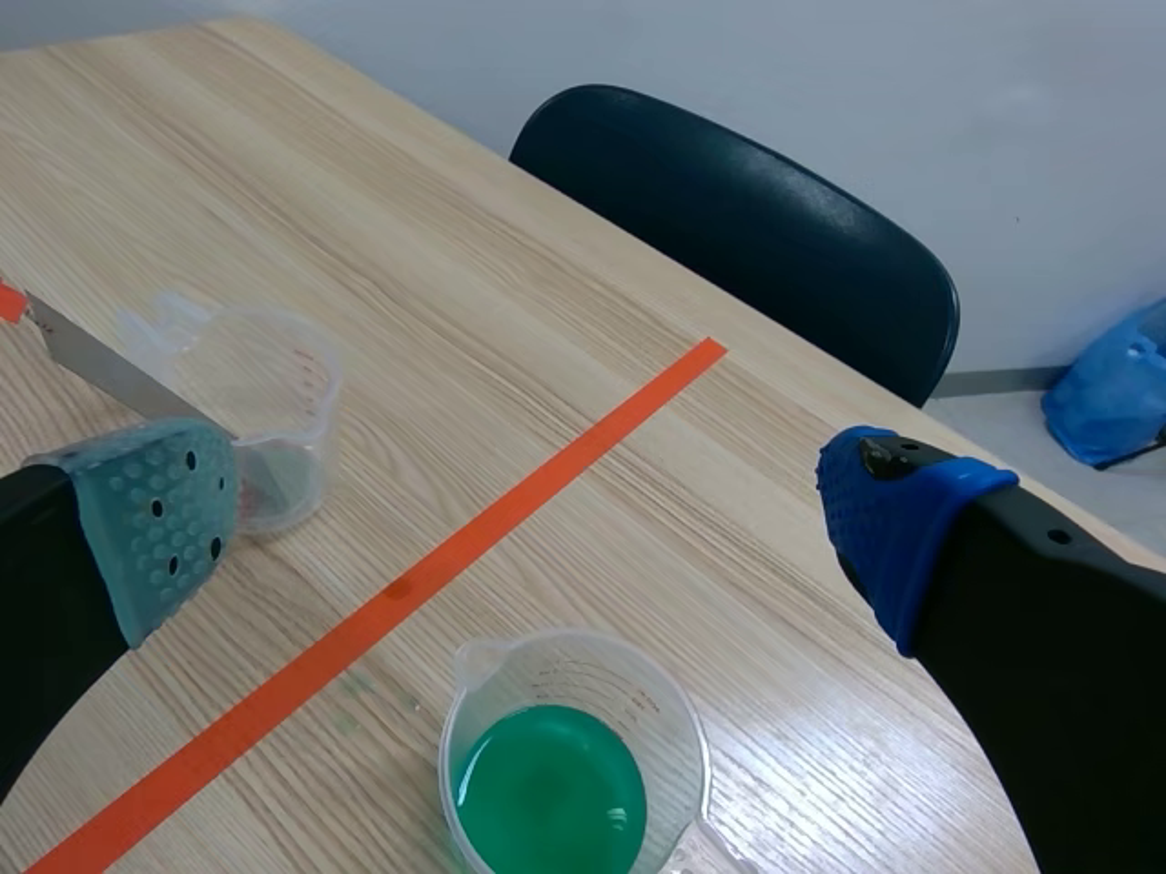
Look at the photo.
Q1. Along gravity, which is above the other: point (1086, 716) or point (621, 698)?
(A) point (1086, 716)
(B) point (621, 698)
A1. A

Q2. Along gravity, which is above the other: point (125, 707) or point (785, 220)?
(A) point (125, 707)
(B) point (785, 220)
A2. B

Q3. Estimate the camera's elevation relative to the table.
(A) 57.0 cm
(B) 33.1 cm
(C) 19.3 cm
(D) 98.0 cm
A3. B

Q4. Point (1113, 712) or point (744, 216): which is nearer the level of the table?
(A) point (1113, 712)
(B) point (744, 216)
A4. B

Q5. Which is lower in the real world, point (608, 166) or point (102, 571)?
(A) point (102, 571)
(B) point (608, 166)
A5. B

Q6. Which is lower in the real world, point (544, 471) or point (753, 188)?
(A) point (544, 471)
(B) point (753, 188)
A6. A

